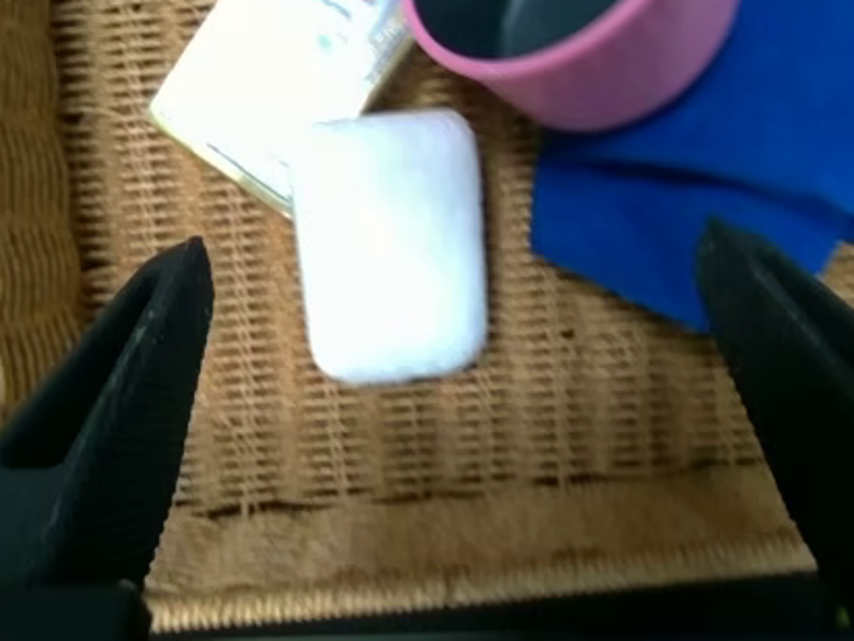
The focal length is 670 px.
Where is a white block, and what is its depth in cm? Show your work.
Pixel: (385, 168)
Opposite edges: (380, 117), (403, 380)
Size in the image = √((403 − 380)² + (380 − 117)²) = 264 px
Physical size ≈ 8.7 cm
Depth = focal length × physical size / size in the image = 670 × 8.7 / 264 = 22.1 cm
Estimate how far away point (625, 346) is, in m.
0.240
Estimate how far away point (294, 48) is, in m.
0.221
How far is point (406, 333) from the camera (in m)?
0.218
